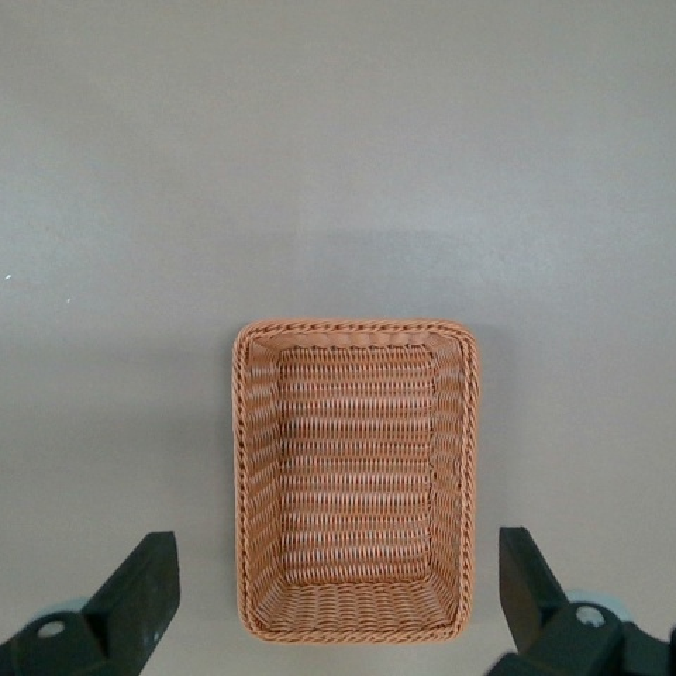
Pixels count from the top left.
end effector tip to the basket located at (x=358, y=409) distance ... 433 millimetres.
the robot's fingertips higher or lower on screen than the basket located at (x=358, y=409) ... Lower.
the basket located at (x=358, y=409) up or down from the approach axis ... Down.
